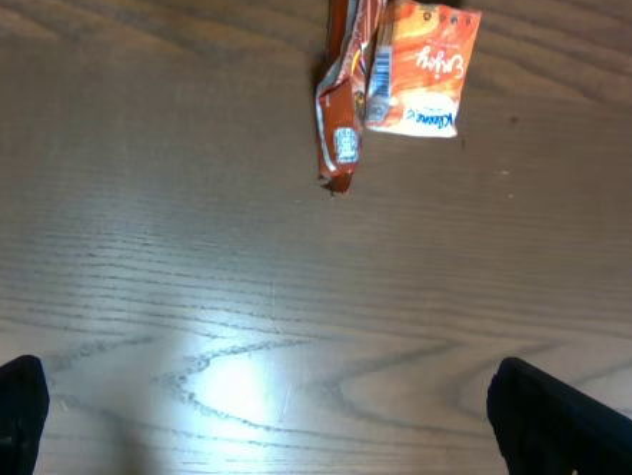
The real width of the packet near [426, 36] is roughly 2.1 inches.
